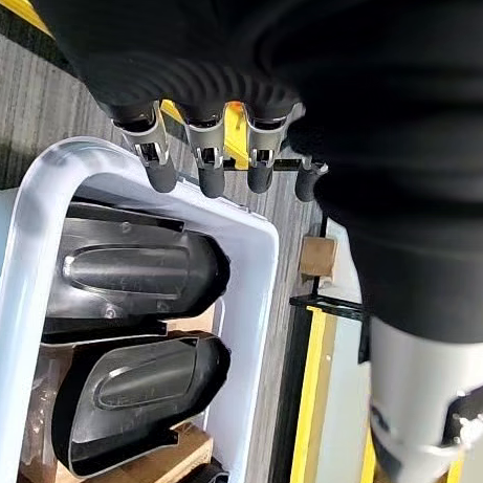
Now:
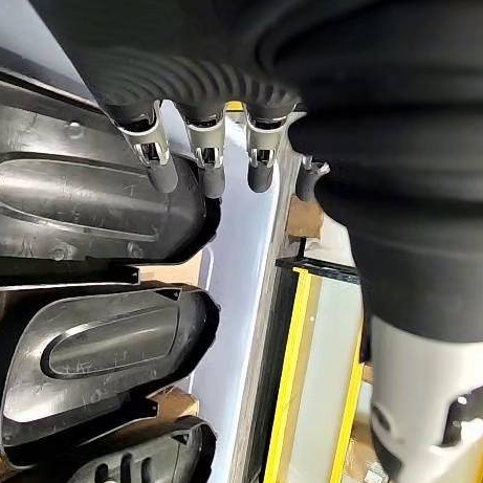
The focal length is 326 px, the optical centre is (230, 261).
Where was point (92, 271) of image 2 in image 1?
[132, 325]
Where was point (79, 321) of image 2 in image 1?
[122, 364]
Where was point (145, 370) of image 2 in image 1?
[168, 405]
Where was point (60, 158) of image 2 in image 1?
[114, 246]
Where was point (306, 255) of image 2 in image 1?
[320, 293]
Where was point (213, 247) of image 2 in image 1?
[225, 300]
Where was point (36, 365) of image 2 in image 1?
[90, 398]
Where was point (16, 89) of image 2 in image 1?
[90, 207]
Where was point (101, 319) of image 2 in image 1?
[137, 362]
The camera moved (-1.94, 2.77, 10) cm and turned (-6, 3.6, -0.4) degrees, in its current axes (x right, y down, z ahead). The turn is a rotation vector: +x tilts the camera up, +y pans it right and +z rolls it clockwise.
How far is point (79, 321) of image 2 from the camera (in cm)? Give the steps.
Same point in image 1: (122, 364)
Lens distortion: small
Corrected for the turn = (122, 364) rotated by (6, -3.6, 0.4) degrees = (101, 329)
Disparity in x = 101 - 79 = 22 px
Pixels from centre = 101 - 230 = -129 px
Depth = (focal length × move right - pixels from centre × move ahead) / disparity = (326 × (-1.94) - (-129) × 10) / 22 = (-632.44 - (-1290)) / 22 = 657.56 / 22 = 29.9 cm
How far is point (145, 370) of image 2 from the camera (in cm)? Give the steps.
Same point in image 1: (168, 405)
Lens distortion: small
Corrected for the turn = (168, 405) rotated by (6, -3.6, 0.4) degrees = (149, 367)
Disparity in x = 149 - 145 = 4 px, too small to triangulate
Depth ≈ 38.7 cm
